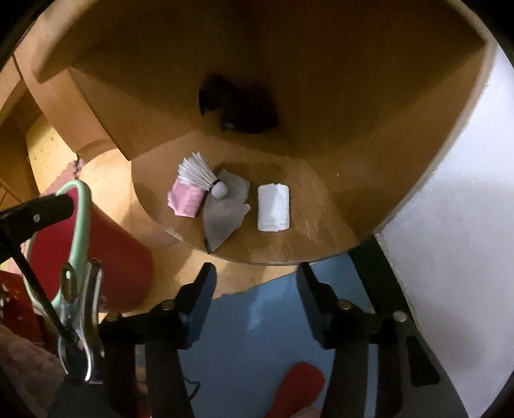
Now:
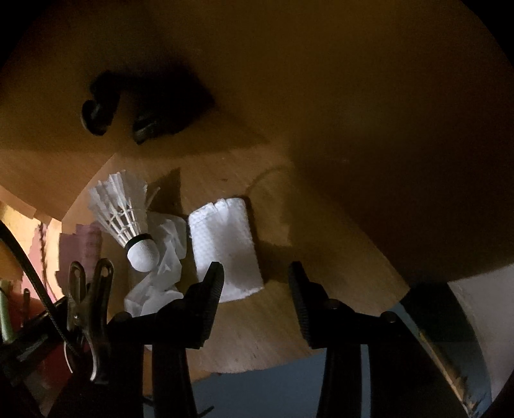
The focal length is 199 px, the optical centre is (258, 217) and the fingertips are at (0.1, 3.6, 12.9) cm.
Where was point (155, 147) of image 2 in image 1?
[236, 137]
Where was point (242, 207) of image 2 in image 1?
[287, 191]
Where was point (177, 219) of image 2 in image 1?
[247, 182]
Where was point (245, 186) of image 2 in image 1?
[290, 179]
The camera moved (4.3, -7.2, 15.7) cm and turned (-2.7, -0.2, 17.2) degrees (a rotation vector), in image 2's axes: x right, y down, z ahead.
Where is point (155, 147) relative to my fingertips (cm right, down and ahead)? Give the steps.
Same point in image 1: (236, 137)
Lens distortion: too large to triangulate
Estimated depth ≈ 23.5 cm
Right of the camera ≈ -14.2 cm
Down from the camera ≈ -9.7 cm
Offset = (right, down, depth) - fingertips = (-14.2, -9.7, 23.5) - (0.1, 3.6, 12.9) = (-14.3, -13.3, 10.6) cm
Between the fingers? no
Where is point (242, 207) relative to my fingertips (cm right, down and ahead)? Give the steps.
Same point in image 1: (287, 191)
Lens distortion: small
Corrected for the turn = (287, 191) rotated by (2.7, 0.2, -17.2) degrees = (277, 174)
Shift in x = 277 - 242 = 35 px
Pixels from centre = 277 - 258 = 19 px
Depth = (focal length * move right - pixels from centre * move ahead) / shift = (199 * 4.3 - 19 * 15.7) / 35 = (855.7 - 298.3) / 35 = 557.4 / 35 = 15.9 cm
Right of the camera = (x - centre x) * depth / focal length = (242 - 258) * 15.9 / 199 = -1.3 cm
Down from the camera = (y - centre y) * depth / focal length = (207 - 217) * 15.9 / 199 = -0.8 cm
Offset = (right, down, depth) - fingertips = (-1.3, -0.8, 15.9) - (0.1, 3.6, 12.9) = (-1.4, -4.4, 3.0) cm
Between the fingers? no
